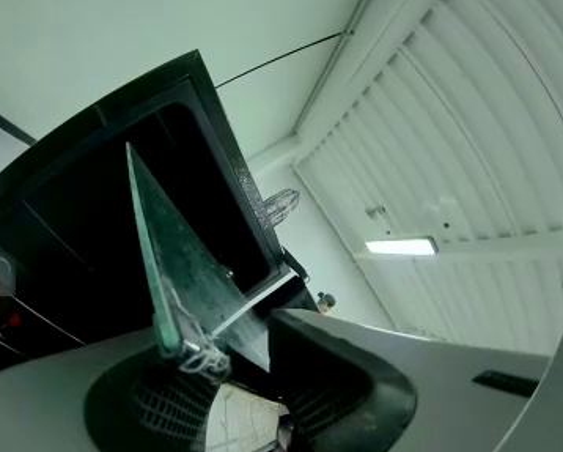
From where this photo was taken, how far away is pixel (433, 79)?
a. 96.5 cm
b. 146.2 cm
b.
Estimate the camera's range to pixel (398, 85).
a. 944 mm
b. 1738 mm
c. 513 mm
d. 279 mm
b.
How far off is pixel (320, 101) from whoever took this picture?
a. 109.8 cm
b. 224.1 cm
b.
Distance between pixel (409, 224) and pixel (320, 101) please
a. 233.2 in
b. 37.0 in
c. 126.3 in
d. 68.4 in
d.
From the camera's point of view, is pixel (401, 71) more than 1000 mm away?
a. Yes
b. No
a.
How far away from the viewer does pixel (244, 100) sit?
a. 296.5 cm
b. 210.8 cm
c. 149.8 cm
c.
